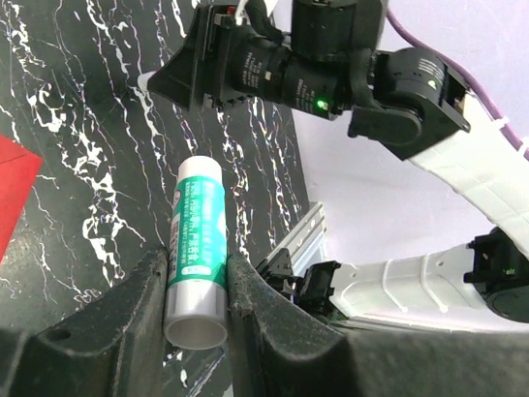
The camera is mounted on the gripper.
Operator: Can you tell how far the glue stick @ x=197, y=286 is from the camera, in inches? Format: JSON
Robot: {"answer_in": 4.8}
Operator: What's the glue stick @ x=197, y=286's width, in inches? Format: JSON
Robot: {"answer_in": 0.7}
